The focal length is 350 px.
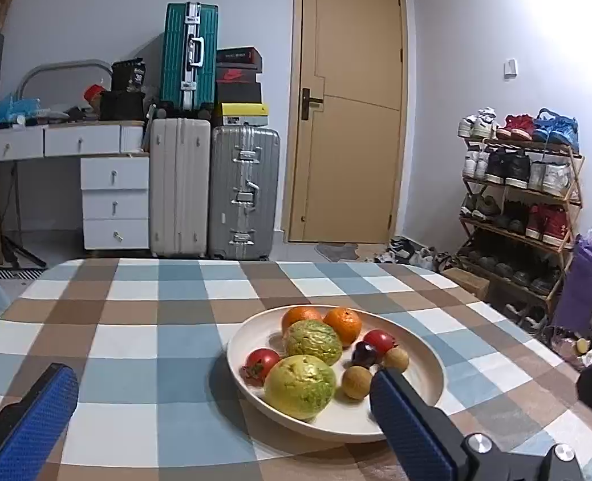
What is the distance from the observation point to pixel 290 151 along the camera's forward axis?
7.882 feet

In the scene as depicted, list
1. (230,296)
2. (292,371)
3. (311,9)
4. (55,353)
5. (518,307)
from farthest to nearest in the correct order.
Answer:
1. (311,9)
2. (518,307)
3. (230,296)
4. (55,353)
5. (292,371)

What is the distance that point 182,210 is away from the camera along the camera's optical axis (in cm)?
171.8

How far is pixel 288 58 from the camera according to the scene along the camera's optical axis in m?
2.211

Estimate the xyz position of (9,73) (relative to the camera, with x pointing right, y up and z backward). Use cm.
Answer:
(-172.5, 113.9, -149.9)

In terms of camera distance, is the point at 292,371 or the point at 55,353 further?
the point at 55,353

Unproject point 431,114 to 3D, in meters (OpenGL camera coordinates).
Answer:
(1.102, 0.979, -2.519)

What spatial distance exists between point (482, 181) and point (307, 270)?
151.4cm

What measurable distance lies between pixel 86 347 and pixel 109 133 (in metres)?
1.547

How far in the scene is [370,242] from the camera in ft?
9.498

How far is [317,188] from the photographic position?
8.407 feet

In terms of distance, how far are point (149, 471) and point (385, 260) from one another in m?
2.021

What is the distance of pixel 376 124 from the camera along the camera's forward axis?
2.606m

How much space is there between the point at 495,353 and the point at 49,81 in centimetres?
241.5

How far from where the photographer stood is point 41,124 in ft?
4.546

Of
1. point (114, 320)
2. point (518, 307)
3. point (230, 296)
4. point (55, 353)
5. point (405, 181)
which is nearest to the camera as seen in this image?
point (55, 353)

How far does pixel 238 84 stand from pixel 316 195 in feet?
3.416

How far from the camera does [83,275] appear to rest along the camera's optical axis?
0.442 m

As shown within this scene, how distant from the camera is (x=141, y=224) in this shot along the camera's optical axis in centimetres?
166.9

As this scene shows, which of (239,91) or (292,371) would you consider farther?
(239,91)

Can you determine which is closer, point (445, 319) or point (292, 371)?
point (292, 371)

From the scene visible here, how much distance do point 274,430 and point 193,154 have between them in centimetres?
161.3

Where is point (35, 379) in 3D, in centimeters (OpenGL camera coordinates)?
(-21.3, -11.6, -21.7)
